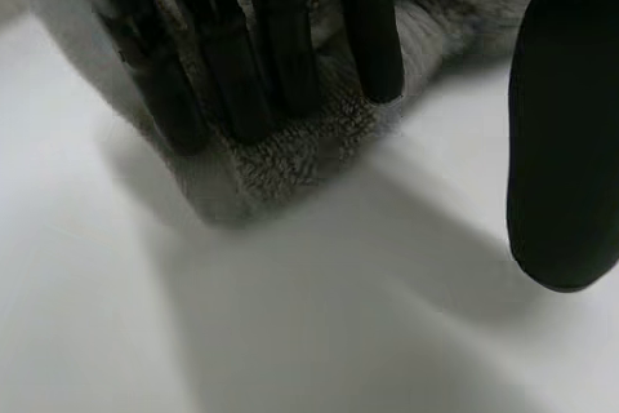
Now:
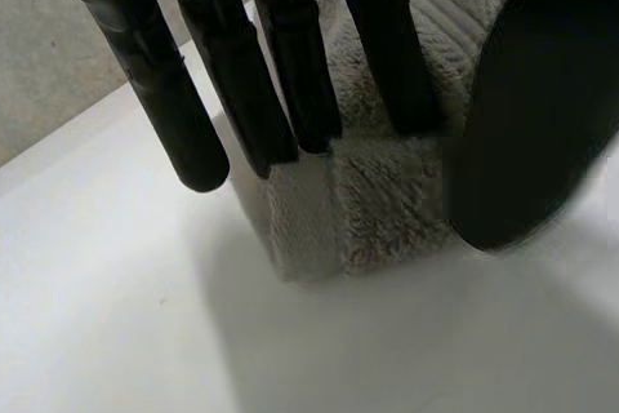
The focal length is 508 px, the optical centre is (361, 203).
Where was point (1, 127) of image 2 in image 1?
out of view
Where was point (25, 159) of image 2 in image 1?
out of view
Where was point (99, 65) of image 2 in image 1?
out of view
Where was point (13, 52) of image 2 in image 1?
out of view
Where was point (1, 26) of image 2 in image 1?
out of view
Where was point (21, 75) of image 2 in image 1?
out of view
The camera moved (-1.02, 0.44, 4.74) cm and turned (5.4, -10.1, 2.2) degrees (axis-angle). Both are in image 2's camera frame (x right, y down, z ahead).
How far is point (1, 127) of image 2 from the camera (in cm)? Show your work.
Match in image 1: out of view, so can't triangulate
Depth by eye ≈ 51.4 cm
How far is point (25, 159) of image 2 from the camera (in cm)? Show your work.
Match in image 1: out of view, so can't triangulate
Depth by eye ≈ 51.0 cm
